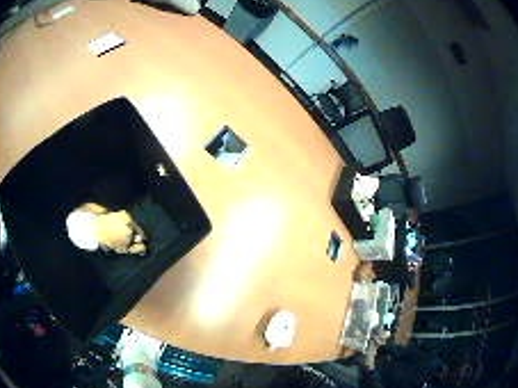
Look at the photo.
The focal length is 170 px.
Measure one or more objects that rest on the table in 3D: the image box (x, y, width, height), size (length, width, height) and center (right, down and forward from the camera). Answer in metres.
1. white round object: [265, 310, 32, 39], [0.134, 0.115, 0.101], [0.071, 0.493, 0.526] m

